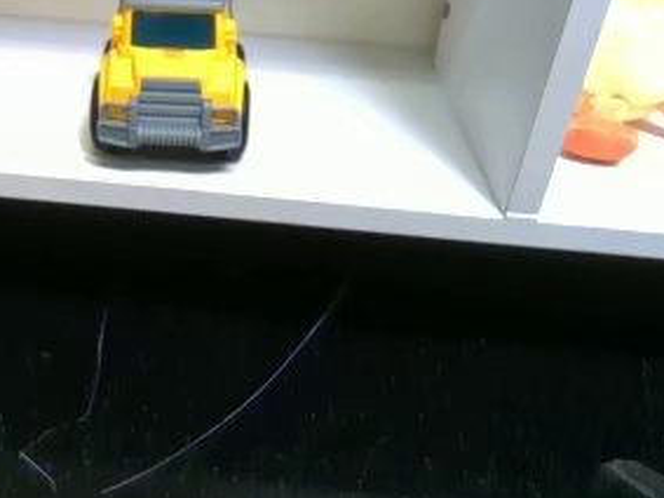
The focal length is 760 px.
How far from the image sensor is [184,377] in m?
0.337

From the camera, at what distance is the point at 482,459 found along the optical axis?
1.074 ft

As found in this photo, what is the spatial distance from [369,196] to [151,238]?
0.540 feet

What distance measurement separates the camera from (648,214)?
1.088 feet

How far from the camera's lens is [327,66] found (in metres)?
0.428

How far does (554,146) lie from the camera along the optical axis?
11.85 inches

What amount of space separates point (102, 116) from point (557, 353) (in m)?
0.246

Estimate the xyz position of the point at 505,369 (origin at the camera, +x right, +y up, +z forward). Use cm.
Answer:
(7.9, -5.7, 38.0)

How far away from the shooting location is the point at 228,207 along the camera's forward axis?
0.302 meters

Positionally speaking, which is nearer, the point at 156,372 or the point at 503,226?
the point at 503,226

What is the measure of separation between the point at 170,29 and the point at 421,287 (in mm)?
206

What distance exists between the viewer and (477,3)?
383 millimetres

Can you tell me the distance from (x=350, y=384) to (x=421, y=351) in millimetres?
45

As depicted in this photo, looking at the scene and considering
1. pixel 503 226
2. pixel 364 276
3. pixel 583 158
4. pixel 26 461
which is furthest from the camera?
pixel 364 276

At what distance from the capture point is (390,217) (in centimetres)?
30.9

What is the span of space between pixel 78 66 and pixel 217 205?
0.142 m

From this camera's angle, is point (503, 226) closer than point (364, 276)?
Yes

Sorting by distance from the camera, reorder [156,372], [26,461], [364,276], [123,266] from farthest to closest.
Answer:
[364,276], [123,266], [156,372], [26,461]

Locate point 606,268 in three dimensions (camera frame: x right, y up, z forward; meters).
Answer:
(0.150, -0.012, 0.467)

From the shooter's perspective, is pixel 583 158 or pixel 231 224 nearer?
pixel 583 158

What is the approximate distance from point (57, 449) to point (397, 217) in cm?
16.4

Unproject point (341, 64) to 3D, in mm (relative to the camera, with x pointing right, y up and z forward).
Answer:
(3, 101, 430)

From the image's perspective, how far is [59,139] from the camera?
0.313 m
